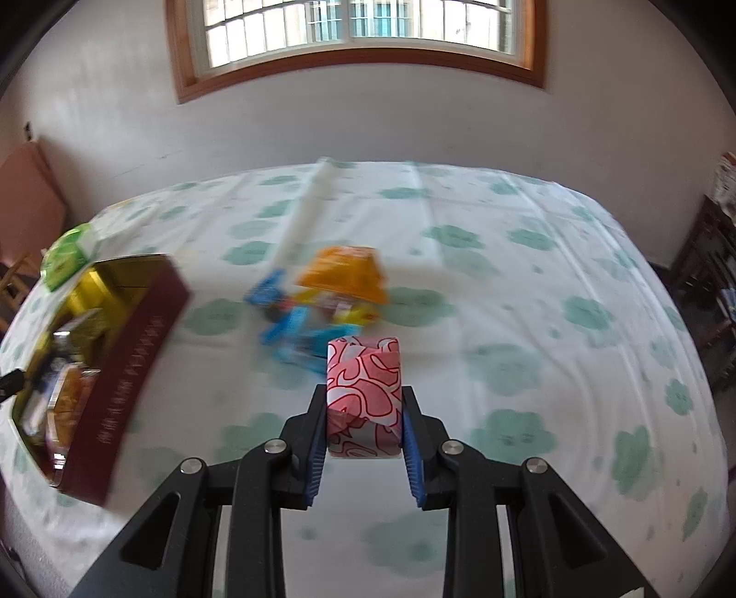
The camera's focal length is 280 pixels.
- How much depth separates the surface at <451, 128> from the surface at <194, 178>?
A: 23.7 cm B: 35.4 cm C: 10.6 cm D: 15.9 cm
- A
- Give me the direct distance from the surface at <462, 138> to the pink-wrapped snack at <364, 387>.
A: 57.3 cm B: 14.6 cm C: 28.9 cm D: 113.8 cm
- D
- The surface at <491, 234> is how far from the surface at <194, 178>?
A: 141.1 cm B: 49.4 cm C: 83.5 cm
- A
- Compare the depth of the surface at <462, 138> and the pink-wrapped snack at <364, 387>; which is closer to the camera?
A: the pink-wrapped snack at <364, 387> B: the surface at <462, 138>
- A
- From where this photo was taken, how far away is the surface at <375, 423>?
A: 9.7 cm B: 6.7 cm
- A
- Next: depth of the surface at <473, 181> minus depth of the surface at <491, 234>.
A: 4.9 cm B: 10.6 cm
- B
